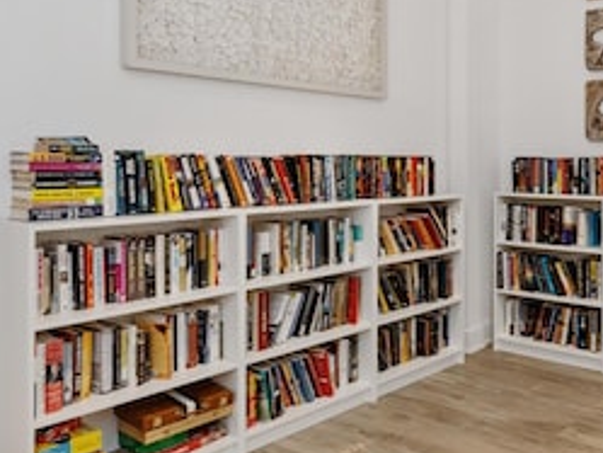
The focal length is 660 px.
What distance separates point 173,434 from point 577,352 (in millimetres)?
2201

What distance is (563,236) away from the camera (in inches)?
144

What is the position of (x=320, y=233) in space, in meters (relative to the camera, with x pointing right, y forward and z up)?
(0.12, 3.25, -0.03)

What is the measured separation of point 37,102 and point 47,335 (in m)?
0.82

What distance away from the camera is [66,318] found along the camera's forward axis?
250 centimetres

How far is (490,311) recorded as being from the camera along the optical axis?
13.9 feet

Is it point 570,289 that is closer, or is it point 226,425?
point 226,425

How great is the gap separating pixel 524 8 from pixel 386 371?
247 centimetres

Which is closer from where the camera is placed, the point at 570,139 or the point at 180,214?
the point at 180,214

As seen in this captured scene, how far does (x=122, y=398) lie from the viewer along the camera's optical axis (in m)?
2.65

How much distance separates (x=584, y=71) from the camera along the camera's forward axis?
3.76 meters

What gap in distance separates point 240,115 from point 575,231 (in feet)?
6.44

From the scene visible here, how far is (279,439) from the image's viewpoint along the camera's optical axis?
310 centimetres

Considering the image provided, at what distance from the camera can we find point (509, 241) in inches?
154

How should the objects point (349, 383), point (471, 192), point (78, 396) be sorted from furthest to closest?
point (471, 192) > point (349, 383) > point (78, 396)

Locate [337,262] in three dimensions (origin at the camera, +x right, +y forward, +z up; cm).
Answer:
(20, 331, -17)

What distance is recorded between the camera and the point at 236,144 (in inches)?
125

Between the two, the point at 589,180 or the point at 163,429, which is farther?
the point at 589,180

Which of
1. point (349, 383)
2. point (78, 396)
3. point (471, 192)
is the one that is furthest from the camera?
point (471, 192)

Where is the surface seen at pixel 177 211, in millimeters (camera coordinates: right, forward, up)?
(-437, 2802, 63)

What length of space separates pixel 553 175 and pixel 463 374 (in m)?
1.29

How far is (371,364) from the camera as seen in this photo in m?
3.42

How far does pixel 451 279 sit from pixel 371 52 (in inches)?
54.5
